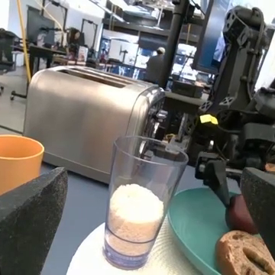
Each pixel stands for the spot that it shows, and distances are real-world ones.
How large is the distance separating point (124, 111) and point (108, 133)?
51 mm

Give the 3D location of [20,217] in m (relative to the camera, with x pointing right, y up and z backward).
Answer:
(-0.033, -0.023, -0.069)

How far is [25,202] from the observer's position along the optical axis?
0.234 ft

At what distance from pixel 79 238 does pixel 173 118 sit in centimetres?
81.7

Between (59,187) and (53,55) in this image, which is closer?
(59,187)

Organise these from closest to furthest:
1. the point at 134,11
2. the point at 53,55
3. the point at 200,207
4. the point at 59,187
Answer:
the point at 59,187 → the point at 200,207 → the point at 53,55 → the point at 134,11

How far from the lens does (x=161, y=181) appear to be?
0.871 feet

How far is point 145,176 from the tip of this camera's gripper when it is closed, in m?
0.152

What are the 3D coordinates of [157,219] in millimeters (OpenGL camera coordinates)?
(24, -97, -291)

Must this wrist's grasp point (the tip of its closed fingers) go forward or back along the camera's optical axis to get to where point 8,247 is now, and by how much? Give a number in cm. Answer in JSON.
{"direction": "back", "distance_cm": 4.6}

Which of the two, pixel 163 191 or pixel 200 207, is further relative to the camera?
pixel 200 207

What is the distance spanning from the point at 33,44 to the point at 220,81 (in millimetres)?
3567

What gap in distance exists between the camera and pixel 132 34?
4.160m

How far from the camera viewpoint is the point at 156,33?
4.067 metres

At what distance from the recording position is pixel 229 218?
40.2 cm

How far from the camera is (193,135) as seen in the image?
0.703 meters

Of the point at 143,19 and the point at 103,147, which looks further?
the point at 143,19

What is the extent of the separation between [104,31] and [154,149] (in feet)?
14.242

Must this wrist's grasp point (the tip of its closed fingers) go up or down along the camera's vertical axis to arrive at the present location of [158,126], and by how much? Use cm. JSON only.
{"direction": "up", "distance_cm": 4.7}

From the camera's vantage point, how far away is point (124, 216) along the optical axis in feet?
0.923

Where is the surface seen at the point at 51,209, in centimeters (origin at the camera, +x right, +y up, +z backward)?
(-3.1, -2.6, -8.8)

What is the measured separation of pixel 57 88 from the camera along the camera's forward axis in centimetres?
45.9

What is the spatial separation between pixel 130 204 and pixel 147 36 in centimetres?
421.1

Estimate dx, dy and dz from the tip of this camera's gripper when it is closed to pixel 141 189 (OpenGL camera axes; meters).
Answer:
(-0.003, -0.037, -0.157)

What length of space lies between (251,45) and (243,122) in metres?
0.191

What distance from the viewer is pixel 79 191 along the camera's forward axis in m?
0.443

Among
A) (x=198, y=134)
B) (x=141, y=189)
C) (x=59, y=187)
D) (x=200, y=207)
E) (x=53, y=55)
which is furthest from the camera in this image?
(x=53, y=55)
